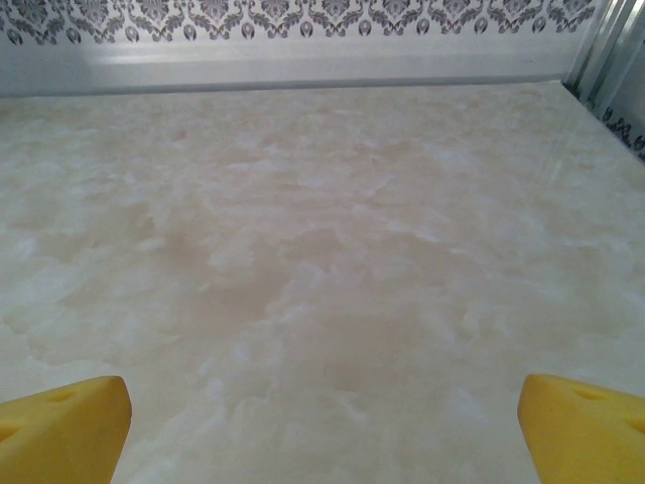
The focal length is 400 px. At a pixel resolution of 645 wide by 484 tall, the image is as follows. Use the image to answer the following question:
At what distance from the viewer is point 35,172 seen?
1.011 feet

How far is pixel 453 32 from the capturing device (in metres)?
0.41

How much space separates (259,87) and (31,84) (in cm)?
25.1

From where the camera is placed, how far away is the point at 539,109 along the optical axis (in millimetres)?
364

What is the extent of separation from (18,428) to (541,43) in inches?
20.14

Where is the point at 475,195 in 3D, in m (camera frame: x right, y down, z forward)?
(0.108, -0.036, 0.281)

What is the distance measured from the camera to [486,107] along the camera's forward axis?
1.212 feet

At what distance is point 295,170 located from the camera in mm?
304

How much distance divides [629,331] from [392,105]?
10.37 inches

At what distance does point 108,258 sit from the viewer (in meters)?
0.24

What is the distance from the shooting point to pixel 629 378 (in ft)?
0.61

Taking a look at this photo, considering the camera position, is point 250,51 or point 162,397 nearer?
point 162,397

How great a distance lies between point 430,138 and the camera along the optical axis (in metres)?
0.33

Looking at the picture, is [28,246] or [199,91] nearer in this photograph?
[28,246]

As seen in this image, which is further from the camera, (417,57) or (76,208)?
(417,57)

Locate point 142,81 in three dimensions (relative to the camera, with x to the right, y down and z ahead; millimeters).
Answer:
(-197, -181, 431)

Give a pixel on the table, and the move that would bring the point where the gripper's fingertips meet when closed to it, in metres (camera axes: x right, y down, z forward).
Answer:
(323, 252), offset (0.000, -0.031, 0.151)

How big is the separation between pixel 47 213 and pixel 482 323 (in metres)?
0.29
